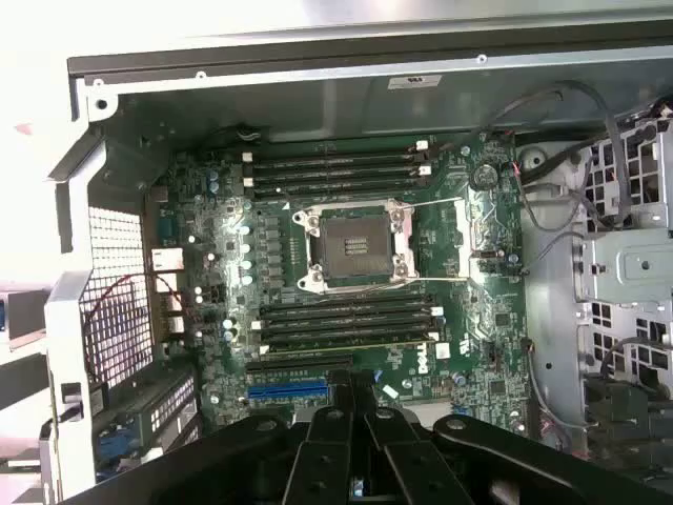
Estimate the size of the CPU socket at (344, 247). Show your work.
Physical size ≈ 8.6 cm
Endpoints: (307, 250), (408, 242)
Apparent size = √((408 − 307)² + (250 − 242)²) = 101 px
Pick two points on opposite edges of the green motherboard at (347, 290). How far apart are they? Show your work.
Physical size ≈ 29.2 cm
Endpoints: (183, 298), (523, 282)
Apparent size = √((523 − 183)² + (298 − 282)²) = 340 px
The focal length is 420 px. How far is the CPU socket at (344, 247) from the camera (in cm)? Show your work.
Depth = focal length × physical size / apparent size = 420 × 8.6 / 101 = 35.8 cm
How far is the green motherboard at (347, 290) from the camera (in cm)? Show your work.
Depth = focal length × physical size / apparent size = 420 × 29.2 / 340 = 36.1 cm
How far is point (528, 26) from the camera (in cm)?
20.8
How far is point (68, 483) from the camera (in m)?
0.202
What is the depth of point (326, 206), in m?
0.353
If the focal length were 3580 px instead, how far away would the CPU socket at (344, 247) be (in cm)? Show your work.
Depth = focal length × physical size / apparent size = 3580 × 8.6 / 101 = 304.8 cm
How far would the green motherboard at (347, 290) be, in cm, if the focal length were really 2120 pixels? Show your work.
Depth = focal length × physical size / apparent size = 2120 × 29.2 / 340 = 182.1 cm
